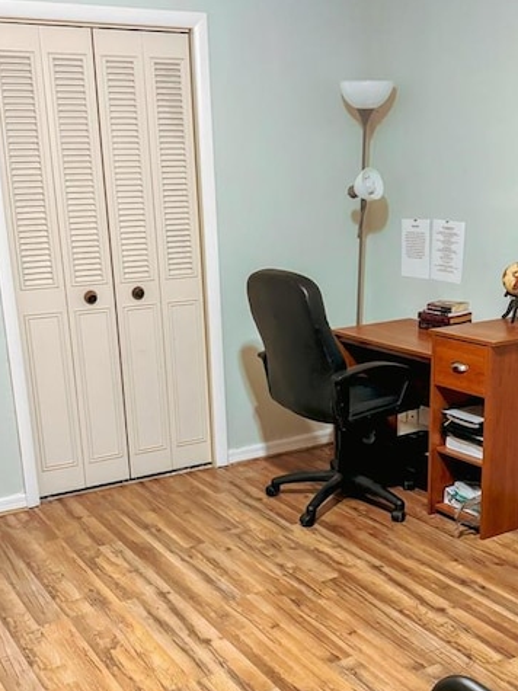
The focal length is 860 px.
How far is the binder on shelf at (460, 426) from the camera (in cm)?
354.5
